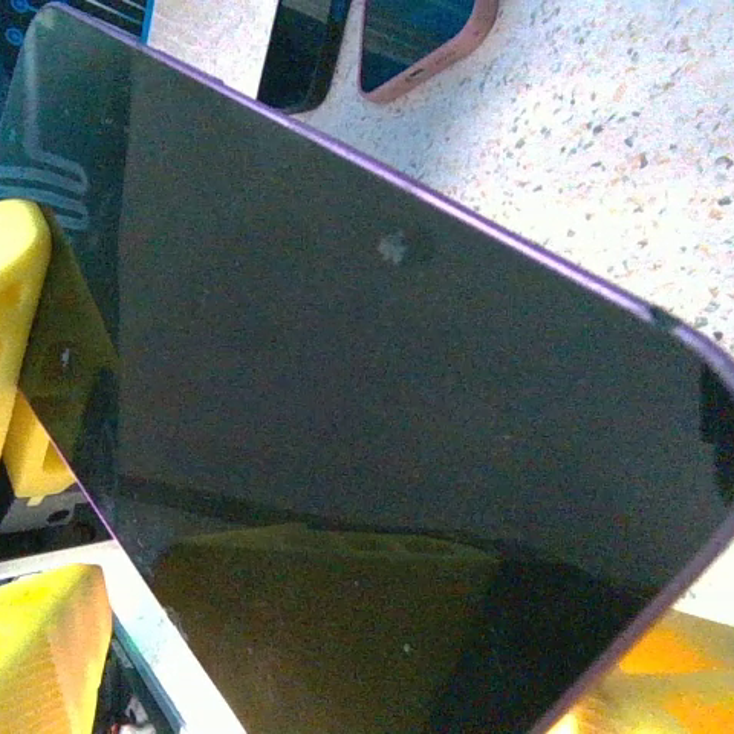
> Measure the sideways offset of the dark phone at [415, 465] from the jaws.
right 1.3 centimeters
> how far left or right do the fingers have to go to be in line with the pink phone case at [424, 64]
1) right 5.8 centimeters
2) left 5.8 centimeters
1
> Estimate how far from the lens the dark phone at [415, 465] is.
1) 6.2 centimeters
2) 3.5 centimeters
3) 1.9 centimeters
1
